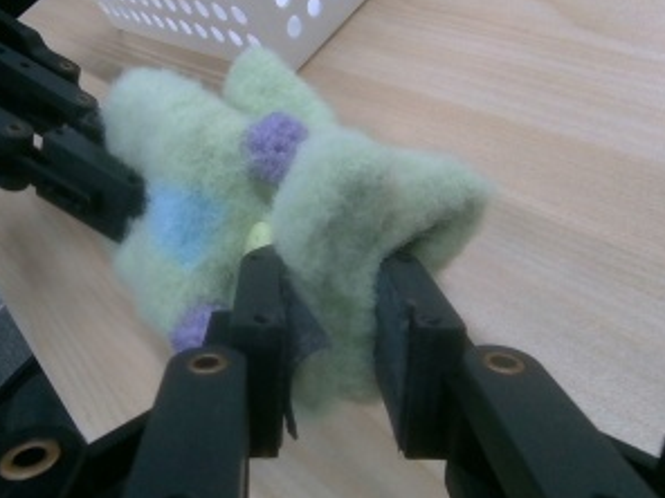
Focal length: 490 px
* **the spot at pixel (412, 360) z-depth (millimetres):** 73
* **the spot at pixel (279, 86) z-depth (millimetres):** 112
* **the spot at pixel (479, 375) z-depth (millimetres):** 68
* **the spot at pixel (50, 400) z-depth (millimetres):** 311
